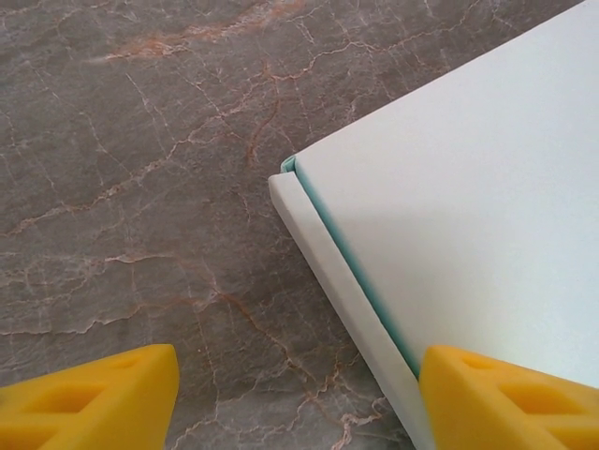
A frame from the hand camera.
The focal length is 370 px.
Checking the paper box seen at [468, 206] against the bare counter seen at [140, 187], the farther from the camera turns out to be the bare counter.
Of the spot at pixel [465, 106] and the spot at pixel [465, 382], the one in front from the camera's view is the spot at pixel [465, 382].
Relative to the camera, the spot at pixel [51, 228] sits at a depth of 13cm.
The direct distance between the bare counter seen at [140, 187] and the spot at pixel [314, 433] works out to 11cm.
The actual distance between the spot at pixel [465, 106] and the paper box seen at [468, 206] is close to 3cm.
